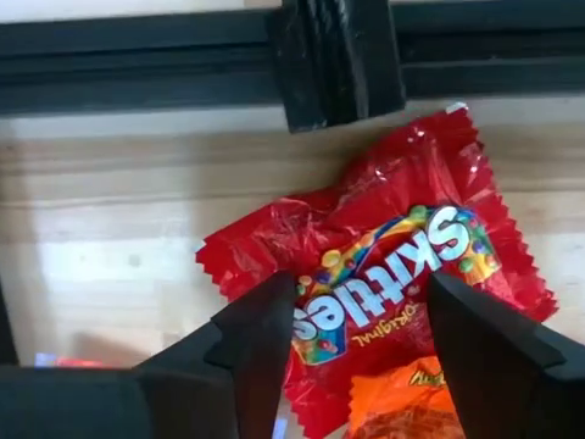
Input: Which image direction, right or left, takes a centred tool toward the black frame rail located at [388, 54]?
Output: Right
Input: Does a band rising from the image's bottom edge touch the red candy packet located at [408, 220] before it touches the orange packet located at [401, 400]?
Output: No
